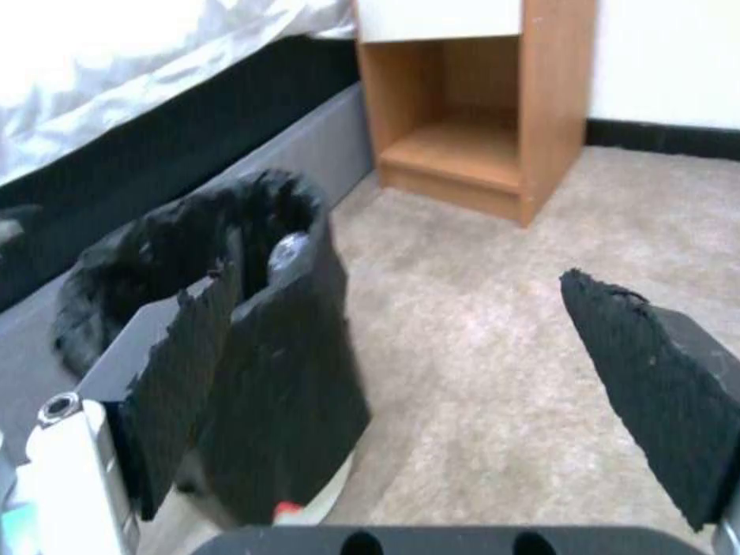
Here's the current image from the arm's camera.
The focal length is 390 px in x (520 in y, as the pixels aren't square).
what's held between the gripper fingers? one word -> nothing
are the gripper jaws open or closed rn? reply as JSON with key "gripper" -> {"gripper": "open"}
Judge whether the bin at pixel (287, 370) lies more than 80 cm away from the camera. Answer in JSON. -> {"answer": false}
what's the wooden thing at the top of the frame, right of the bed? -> a nightstand or small cabinet
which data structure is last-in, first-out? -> a stack
